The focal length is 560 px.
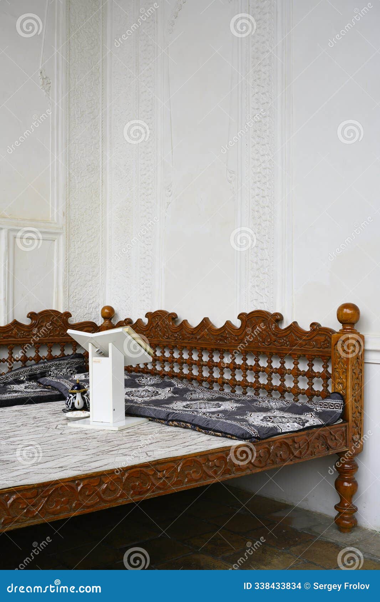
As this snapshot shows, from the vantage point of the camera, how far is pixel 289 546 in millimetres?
2539

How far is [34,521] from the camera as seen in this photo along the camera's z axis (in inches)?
65.9

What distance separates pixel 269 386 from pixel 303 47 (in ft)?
6.04

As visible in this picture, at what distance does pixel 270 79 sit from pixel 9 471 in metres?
2.51

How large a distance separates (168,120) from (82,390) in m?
2.05

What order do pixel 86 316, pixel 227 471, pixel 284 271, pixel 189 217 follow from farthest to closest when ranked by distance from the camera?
pixel 86 316 → pixel 189 217 → pixel 284 271 → pixel 227 471

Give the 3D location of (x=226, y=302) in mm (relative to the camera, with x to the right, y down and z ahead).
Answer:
(225, 12, 3463)

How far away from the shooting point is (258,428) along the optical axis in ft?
7.59

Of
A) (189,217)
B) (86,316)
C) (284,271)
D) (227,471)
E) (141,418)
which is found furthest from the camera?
(86,316)

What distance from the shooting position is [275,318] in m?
3.09

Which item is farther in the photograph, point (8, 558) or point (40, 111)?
point (40, 111)

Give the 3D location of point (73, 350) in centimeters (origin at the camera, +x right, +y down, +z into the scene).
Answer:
(-89, 38, 431)

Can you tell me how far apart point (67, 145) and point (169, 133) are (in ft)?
2.89

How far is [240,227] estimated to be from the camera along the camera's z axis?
337 centimetres

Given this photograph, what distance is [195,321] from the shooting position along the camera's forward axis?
369 centimetres

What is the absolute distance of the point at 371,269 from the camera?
2695 millimetres

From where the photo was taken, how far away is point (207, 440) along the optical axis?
228 centimetres

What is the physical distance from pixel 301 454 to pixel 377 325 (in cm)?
72

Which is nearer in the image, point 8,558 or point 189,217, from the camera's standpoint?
point 8,558

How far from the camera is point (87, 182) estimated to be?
4.41 meters

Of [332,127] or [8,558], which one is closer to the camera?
[8,558]

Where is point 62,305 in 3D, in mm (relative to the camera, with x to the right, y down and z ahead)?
(-960, 34, 4254)

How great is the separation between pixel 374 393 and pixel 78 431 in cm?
140
